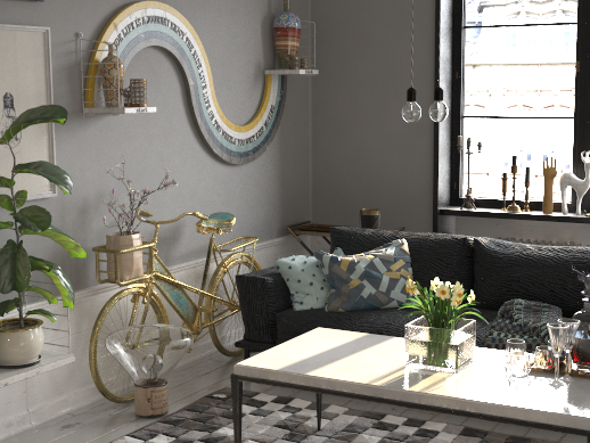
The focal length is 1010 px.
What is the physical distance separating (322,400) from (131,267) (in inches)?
47.2

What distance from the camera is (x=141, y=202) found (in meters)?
5.50

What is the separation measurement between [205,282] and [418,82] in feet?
6.74

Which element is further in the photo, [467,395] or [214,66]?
[214,66]

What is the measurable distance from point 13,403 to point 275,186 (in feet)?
8.40

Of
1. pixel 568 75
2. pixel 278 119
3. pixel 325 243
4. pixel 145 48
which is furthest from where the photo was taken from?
pixel 568 75

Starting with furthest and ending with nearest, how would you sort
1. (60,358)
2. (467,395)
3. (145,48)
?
(145,48) > (60,358) > (467,395)

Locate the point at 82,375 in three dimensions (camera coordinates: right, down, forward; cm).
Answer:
(-109, 79, 516)

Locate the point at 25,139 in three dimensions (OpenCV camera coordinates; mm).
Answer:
(-1251, -380, 4692)

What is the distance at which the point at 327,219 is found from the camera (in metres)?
7.11

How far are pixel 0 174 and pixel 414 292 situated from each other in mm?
1967

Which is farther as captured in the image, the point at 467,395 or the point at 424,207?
the point at 424,207

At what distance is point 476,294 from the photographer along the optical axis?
546cm

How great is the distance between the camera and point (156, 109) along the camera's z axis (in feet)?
18.3

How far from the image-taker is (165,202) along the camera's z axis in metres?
5.69

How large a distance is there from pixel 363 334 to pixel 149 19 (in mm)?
2124

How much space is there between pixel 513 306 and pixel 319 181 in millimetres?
2388

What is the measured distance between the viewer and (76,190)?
5045 mm

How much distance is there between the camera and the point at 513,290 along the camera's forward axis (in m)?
5.28

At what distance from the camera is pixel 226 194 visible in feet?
20.4

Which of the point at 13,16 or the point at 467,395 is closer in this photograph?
the point at 467,395

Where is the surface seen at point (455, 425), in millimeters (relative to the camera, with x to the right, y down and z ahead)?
(753, 960, 4724)

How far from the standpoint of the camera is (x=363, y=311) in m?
5.39
